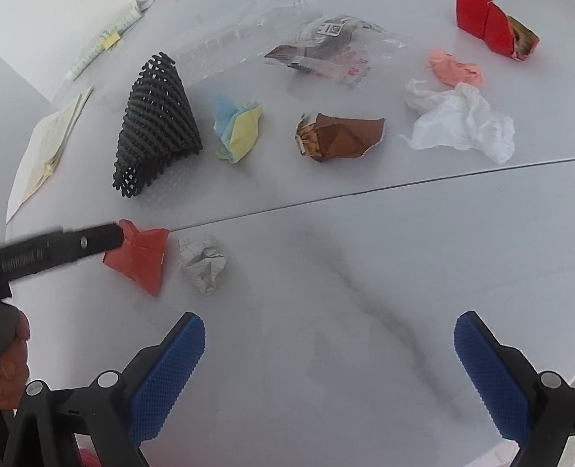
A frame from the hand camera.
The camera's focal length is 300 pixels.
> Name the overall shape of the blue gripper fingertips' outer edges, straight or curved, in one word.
Straight
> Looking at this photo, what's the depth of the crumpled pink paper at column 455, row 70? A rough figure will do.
186 mm
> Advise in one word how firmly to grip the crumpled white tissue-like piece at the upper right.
Gently
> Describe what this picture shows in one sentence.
A gripper with two blue fingers is over a white, grey-veined surface scattered with crumpled scraps and wrappers in red, white, brown, pink and clear, along with a black textured item, while dark finger-like shapes show at the left edge.
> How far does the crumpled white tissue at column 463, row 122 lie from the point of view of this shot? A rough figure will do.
166 mm
